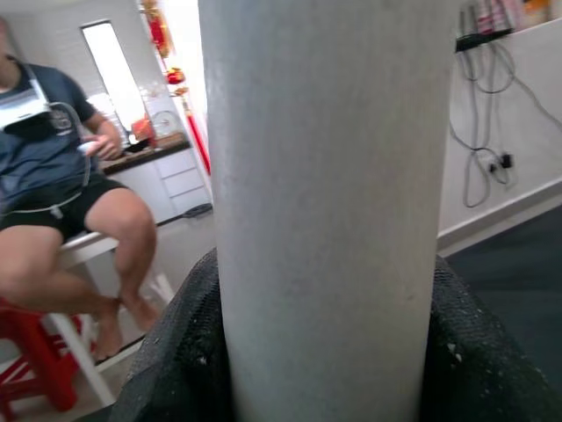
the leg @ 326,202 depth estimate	2.1in.
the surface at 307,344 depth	2.2in.
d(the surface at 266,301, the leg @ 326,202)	0.7in.
